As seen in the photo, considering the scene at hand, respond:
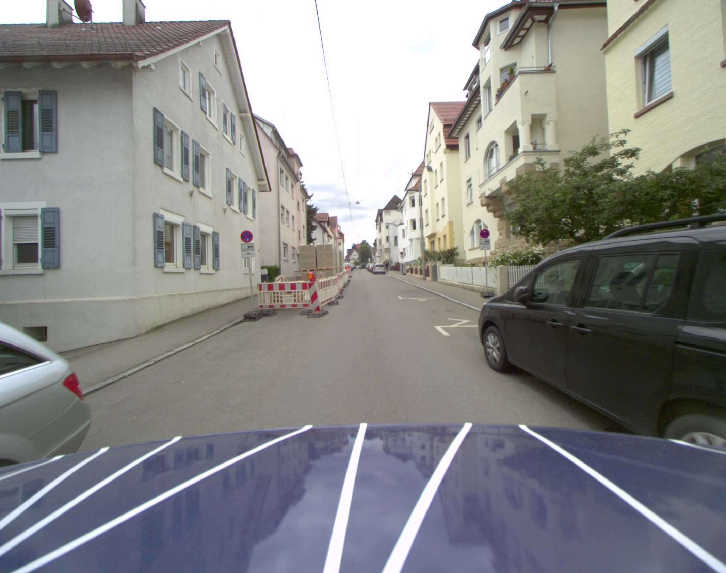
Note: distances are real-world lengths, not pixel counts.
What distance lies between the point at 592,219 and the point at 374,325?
5593mm

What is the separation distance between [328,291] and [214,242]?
4855mm

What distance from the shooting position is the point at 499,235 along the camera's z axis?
55.6 ft

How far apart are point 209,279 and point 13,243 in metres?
5.01

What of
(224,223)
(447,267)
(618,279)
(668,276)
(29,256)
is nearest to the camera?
(668,276)

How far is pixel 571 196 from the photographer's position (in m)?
6.81

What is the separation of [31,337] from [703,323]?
11783 millimetres

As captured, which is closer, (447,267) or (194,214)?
(194,214)

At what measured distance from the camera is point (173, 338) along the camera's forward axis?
799 centimetres

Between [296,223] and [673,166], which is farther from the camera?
[296,223]

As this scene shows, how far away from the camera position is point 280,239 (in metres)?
21.9

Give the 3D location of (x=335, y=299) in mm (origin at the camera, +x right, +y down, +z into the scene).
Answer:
(-1201, 535, 13323)

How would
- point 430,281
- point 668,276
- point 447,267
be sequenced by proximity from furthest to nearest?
point 430,281 → point 447,267 → point 668,276

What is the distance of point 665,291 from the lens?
2167 millimetres

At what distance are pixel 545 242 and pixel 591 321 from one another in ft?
22.2

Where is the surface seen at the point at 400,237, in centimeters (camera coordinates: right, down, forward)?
(632, -830, 5133)

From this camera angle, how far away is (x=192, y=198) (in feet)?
34.0

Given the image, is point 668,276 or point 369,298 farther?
point 369,298

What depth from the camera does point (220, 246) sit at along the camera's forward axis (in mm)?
12656

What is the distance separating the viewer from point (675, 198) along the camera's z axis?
5230 millimetres

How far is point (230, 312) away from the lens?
11708 millimetres

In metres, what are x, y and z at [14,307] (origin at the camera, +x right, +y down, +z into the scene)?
(-8.61, 0.52, 7.73)

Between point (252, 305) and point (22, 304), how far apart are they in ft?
22.5
